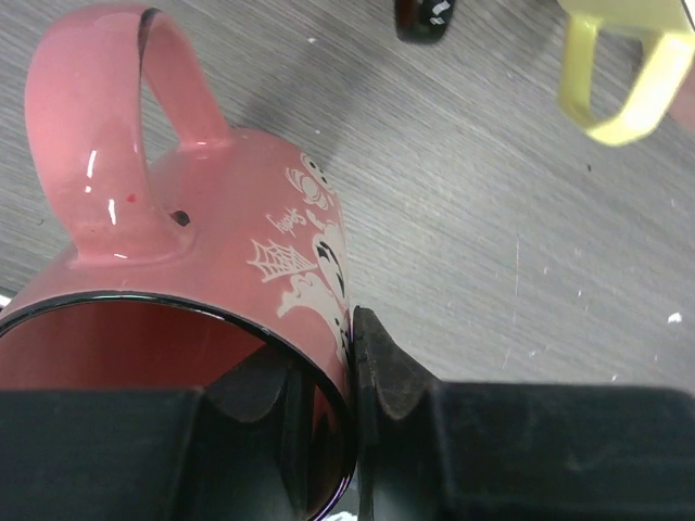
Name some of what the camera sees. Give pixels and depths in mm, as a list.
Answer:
- yellow mug (619, 130): 170 mm

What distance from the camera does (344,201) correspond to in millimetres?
275

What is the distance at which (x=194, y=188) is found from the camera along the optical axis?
117mm

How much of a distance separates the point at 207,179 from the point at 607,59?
0.758 feet

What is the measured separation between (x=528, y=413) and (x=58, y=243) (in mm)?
302

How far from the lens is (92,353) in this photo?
12.1 centimetres

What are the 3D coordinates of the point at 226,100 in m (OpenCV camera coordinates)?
(-0.063, -0.083, 0.243)

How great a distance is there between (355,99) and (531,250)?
14.9 cm

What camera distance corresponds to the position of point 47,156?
2.93 inches

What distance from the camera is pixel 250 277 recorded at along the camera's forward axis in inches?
3.81

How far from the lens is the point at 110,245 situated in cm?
8.4

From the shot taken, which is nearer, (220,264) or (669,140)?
(220,264)

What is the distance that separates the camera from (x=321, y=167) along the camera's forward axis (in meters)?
0.27

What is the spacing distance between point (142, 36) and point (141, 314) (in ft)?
0.25

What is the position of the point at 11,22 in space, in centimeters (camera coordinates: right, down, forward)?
(-15.9, -11.3, 21.7)

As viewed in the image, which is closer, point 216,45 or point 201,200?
point 201,200

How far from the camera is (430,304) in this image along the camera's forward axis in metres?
0.32

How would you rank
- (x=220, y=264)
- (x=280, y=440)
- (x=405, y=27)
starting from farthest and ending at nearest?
(x=405, y=27) → (x=220, y=264) → (x=280, y=440)
